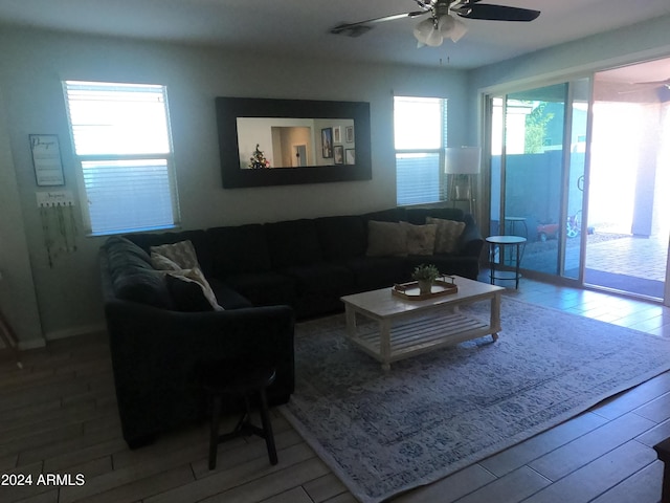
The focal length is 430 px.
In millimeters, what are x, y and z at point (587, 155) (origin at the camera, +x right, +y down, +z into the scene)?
(2673, -1013, 4496)

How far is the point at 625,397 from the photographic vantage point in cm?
251

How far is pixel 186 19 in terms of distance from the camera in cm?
330

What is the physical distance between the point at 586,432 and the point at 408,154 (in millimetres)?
3934

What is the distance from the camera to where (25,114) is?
3.51 metres

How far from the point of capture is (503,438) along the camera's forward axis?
2.17m

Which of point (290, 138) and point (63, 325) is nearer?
point (63, 325)

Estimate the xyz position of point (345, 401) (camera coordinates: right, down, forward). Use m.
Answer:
(0.07, 0.91, 2.59)

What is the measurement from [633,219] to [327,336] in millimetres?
4672

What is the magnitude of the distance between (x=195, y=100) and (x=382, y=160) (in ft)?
7.43

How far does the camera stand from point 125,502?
186cm

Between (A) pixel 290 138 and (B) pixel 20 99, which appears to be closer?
(B) pixel 20 99

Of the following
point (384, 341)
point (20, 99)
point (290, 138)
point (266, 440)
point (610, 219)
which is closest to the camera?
point (266, 440)

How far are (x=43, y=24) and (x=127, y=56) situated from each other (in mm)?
634

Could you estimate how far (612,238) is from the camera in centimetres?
615

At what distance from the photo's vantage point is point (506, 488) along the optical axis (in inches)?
72.7

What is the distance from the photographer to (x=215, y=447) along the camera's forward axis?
2.04 metres

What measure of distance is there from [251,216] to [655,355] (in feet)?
12.0

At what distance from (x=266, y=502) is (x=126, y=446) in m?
0.91

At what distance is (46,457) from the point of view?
2193 mm

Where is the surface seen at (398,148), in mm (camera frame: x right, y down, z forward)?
(797, -1298, 5352)

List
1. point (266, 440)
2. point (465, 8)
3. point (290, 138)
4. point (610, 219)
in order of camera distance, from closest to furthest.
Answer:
point (266, 440)
point (465, 8)
point (290, 138)
point (610, 219)

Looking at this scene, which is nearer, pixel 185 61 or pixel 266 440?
pixel 266 440
